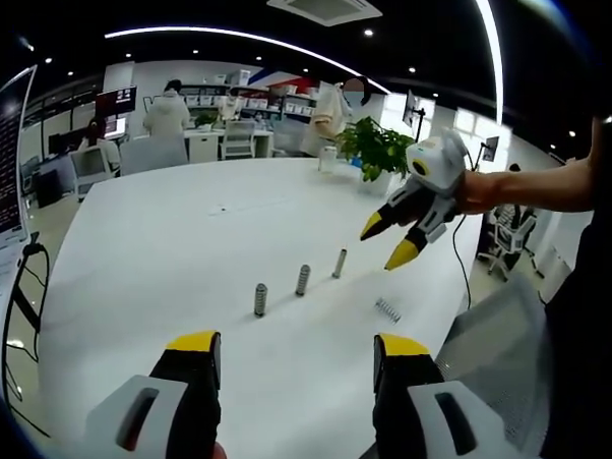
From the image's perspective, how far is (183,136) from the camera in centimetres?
114.3

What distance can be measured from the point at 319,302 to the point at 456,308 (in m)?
0.30

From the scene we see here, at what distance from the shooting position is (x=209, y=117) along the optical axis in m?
2.89

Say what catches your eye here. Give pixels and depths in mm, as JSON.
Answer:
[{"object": "leafy plant", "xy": [378, 148], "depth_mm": 785}]

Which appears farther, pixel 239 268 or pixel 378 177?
pixel 378 177

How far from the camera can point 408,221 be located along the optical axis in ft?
0.99

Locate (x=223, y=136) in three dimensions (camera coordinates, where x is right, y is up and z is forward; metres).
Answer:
(-1.168, 1.327, 2.700)

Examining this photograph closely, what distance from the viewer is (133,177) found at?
72.0 cm

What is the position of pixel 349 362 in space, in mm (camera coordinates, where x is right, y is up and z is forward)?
(58, -174, 239)

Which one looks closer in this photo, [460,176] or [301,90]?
[460,176]

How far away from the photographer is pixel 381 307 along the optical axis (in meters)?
0.34

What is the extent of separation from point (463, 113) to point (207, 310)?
245.57 inches

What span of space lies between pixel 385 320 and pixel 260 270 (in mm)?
234

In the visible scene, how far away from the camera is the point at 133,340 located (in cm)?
19.0

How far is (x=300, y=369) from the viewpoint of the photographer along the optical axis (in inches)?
8.76

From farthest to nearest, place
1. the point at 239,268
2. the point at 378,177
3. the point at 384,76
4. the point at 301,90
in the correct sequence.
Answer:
the point at 301,90
the point at 384,76
the point at 378,177
the point at 239,268

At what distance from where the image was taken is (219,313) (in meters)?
0.28

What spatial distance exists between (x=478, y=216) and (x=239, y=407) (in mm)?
1601
